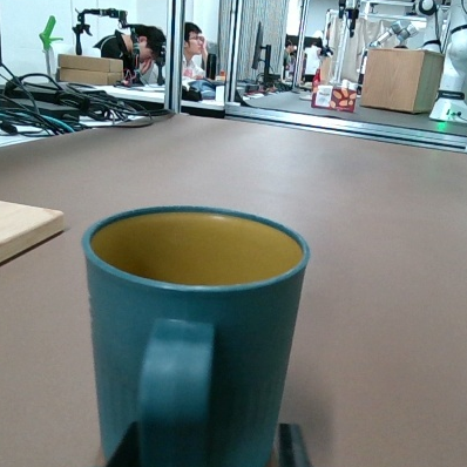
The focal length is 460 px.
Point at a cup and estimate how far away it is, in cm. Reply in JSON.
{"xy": [202, 412], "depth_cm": 12.1}
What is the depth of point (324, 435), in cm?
21.3
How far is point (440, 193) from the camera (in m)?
0.744
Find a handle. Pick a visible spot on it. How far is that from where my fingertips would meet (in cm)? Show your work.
Where the fingertips would meet: pixel (215, 445), depth ≈ 16.4 cm
Handle: pixel (176, 371), depth ≈ 11.8 cm
Forward = object depth − fingertip depth = 11.8 − 16.4 = -4.6 cm
Right of the fingertips ≈ -0.7 cm
Down from the fingertips ≈ -3.7 cm
Straight-line distance = √(forward² + right² + down²) = √((-4.6)² + (-0.7)² + (-3.7)²) = 5.9 cm
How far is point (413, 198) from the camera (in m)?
0.680
